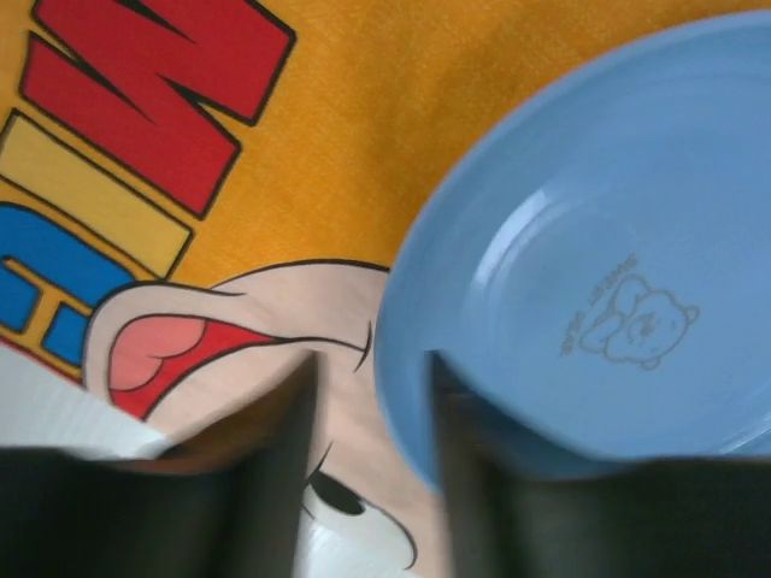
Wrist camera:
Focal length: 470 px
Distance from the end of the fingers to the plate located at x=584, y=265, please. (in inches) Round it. 3
